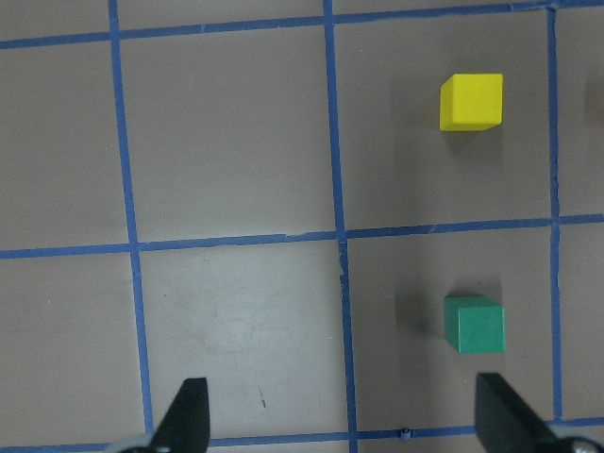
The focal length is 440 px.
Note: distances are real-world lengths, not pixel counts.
Judging from the image, how far is the spot at pixel column 126, row 406 from the spot at pixel column 486, row 103?

About 52.5 centimetres.

Tell me how far it is between the spot at pixel column 343, row 240 and the spot at pixel column 297, row 76.

About 18.7 centimetres.

Next, the distance between the spot at pixel column 417, row 27 and the spot at pixel column 307, row 192.

About 21.2 centimetres.

Would you say the spot at pixel column 486, row 103 lies more than 30 centimetres from where the camera is? (Y/N)

Y.

Let me know the depth of the spot at pixel column 176, row 372.

About 51.8 centimetres.

How far from the camera would you say the spot at pixel column 307, row 192 is?

About 49.6 centimetres.

